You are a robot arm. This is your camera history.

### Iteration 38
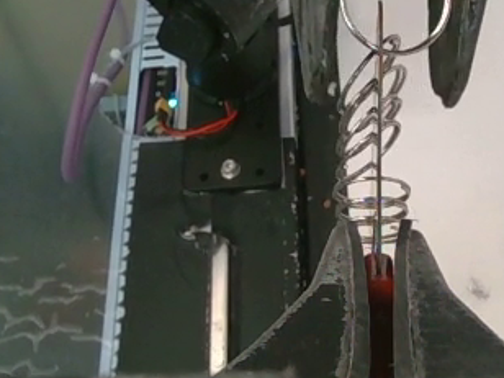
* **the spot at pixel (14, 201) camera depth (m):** 0.55

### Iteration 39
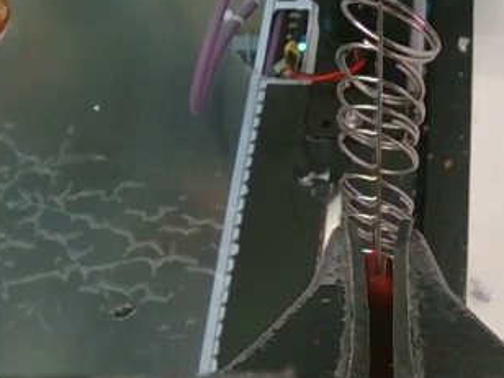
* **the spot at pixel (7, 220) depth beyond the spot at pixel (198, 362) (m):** 0.08
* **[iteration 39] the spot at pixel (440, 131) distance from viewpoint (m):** 0.49
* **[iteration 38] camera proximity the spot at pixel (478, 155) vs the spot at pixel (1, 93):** spot at pixel (478, 155)
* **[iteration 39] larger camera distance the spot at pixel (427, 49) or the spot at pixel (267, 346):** spot at pixel (427, 49)
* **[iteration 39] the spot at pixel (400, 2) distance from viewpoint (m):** 0.50
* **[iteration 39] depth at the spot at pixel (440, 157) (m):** 0.48
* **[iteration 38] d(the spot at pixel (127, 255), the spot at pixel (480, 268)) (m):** 0.24
